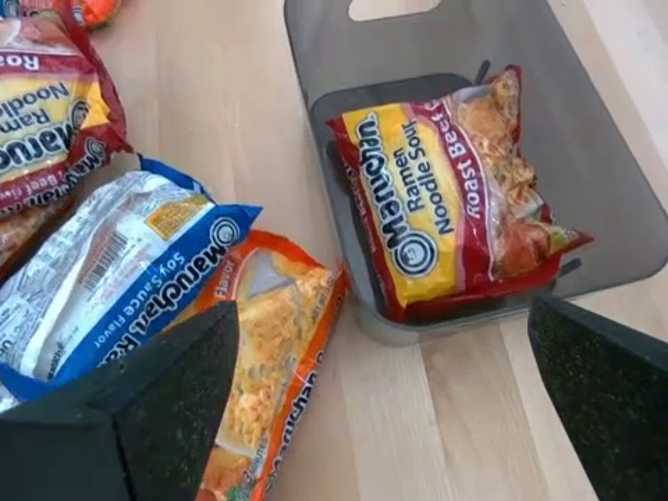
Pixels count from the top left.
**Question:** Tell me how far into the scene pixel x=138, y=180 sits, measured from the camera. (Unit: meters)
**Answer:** 0.223m

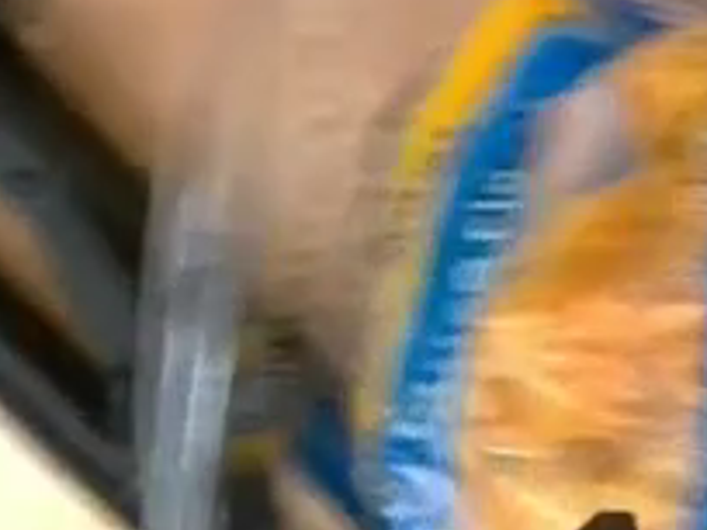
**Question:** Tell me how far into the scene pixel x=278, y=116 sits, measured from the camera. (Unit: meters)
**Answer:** 0.294m

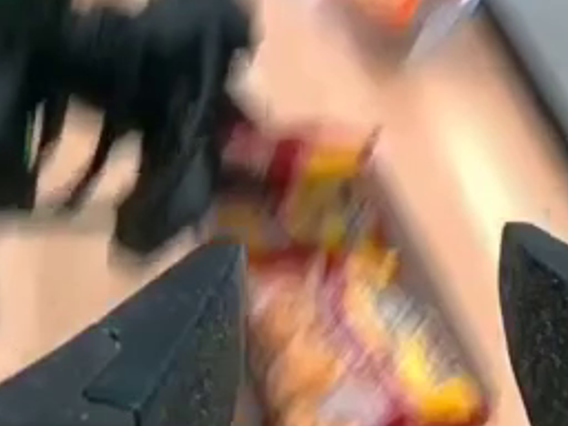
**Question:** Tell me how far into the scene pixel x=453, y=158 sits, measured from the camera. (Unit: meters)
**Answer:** 0.608m

